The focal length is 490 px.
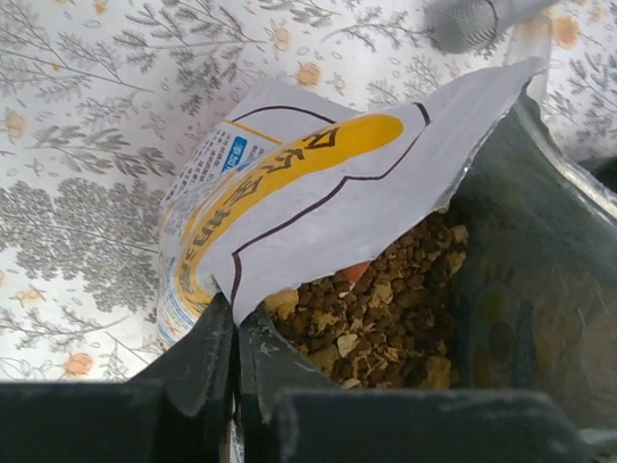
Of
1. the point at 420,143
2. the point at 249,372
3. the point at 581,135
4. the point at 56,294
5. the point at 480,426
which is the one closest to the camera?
the point at 480,426

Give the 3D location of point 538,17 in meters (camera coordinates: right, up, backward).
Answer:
(0.217, 0.205, -0.502)

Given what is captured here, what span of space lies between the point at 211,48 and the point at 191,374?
1.163 ft

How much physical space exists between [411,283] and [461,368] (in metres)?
0.057

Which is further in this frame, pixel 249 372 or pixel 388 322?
pixel 388 322

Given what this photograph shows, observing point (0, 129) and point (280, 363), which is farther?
point (0, 129)

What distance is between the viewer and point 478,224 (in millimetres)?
273

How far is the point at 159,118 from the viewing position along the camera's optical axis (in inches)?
14.81

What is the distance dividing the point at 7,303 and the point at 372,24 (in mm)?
380

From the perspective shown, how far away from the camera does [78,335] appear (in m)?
0.367

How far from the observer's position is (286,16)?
0.408 metres

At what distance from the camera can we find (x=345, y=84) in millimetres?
433

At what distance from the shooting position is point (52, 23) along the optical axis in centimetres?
34.0

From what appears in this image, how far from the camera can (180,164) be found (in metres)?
0.385

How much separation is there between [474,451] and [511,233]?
23.1 cm

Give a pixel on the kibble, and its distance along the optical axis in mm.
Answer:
(380,315), 279 mm

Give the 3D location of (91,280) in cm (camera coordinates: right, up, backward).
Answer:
(-17.2, -3.9, -36.7)

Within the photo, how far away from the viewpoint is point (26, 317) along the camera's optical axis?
35.1cm
